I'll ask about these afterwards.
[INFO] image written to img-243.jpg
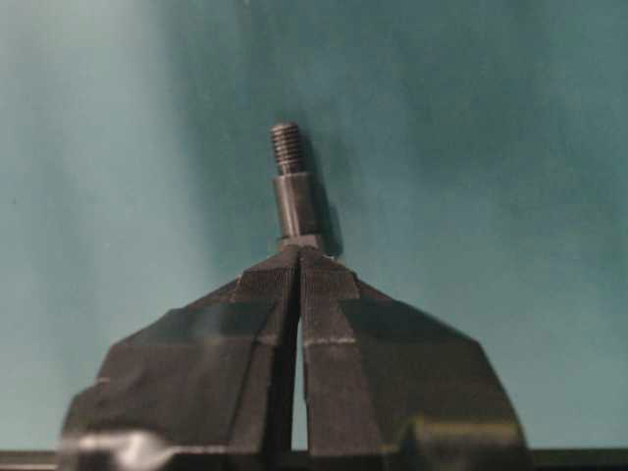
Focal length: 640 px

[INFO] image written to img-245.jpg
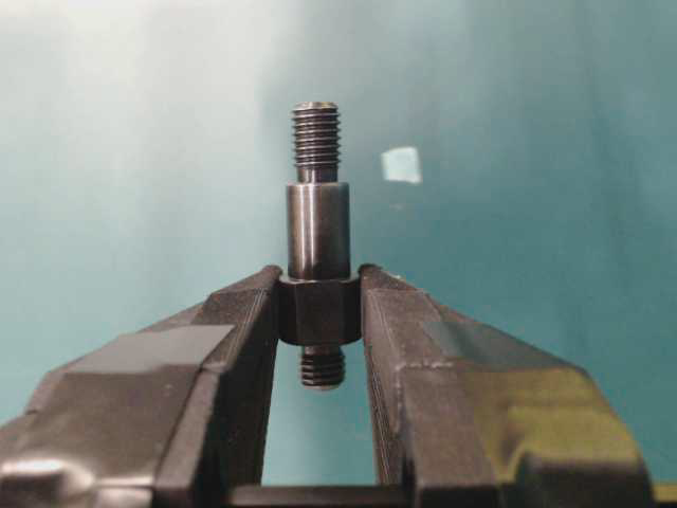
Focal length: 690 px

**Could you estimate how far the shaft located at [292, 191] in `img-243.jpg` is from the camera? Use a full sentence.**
Along the camera's viewing axis, the shaft located at [292, 191] in `img-243.jpg` is 22.8 cm out.

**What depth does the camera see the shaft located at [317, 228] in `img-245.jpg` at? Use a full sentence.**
Along the camera's viewing axis, the shaft located at [317, 228] in `img-245.jpg` is 15.4 cm out.

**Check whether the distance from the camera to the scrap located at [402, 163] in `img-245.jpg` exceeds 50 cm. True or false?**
False.

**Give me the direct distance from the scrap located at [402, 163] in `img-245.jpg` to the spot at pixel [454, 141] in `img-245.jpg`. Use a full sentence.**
In the real scene, the scrap located at [402, 163] in `img-245.jpg` and the spot at pixel [454, 141] in `img-245.jpg` are separated by 2.0 cm, point to point.

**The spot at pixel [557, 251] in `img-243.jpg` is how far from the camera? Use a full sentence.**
The z-distance from the camera to the spot at pixel [557, 251] in `img-243.jpg` is 23.6 cm.

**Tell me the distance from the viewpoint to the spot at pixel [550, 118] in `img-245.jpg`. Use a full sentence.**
The spot at pixel [550, 118] in `img-245.jpg` lies at roughly 24.8 cm from the camera.

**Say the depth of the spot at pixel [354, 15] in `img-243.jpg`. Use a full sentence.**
The distance between the camera and the spot at pixel [354, 15] in `img-243.jpg` comes out to 22.7 cm.

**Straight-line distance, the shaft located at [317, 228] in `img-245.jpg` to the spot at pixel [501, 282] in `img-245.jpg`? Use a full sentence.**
The 3D distance between the shaft located at [317, 228] in `img-245.jpg` and the spot at pixel [501, 282] in `img-245.jpg` comes to 10.2 cm.

